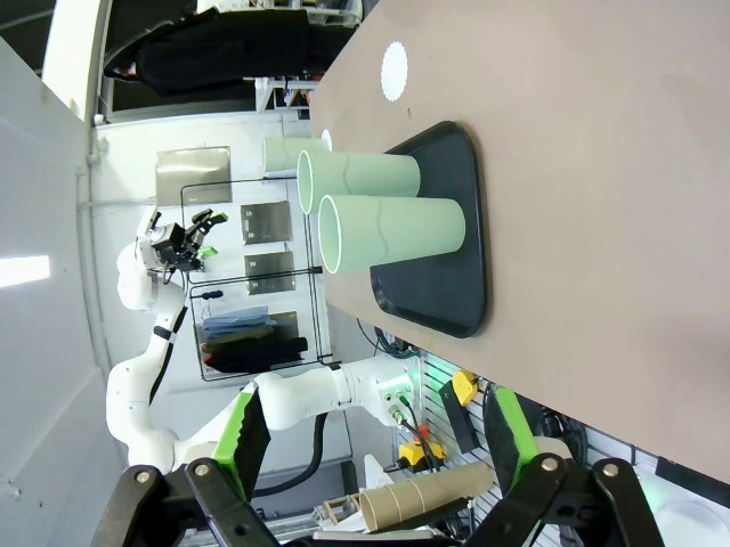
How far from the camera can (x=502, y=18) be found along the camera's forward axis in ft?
1.141

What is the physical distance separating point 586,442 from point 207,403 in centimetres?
416.3

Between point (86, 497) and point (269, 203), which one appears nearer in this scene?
point (86, 497)

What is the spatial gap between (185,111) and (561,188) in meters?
4.351

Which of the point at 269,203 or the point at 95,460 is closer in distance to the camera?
the point at 95,460

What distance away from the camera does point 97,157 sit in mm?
3408

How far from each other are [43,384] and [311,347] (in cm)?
270.5

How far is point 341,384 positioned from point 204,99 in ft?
12.997

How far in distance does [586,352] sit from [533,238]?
0.119 meters

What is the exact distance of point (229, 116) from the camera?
393.5 centimetres

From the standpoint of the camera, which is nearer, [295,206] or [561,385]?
[561,385]

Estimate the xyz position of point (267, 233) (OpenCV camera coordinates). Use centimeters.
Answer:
(-102.3, -52.8, 415.9)

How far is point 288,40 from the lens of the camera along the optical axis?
6.974ft

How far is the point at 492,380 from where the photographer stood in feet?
1.514

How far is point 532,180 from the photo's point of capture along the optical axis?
363mm

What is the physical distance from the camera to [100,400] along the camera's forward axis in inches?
130.31

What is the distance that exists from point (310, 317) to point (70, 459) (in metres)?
2.746

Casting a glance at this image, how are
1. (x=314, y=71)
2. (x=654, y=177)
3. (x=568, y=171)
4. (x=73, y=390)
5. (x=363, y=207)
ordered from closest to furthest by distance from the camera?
1. (x=654, y=177)
2. (x=568, y=171)
3. (x=363, y=207)
4. (x=314, y=71)
5. (x=73, y=390)

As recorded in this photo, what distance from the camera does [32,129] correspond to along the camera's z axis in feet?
7.008

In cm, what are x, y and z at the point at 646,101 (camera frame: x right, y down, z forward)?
(20.0, -13.1, 23.0)

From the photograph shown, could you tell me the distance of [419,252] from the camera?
1.548ft

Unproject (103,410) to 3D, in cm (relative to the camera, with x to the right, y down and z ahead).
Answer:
(-255.2, 122.2, 332.2)

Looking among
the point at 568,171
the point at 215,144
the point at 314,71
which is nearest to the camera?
the point at 568,171
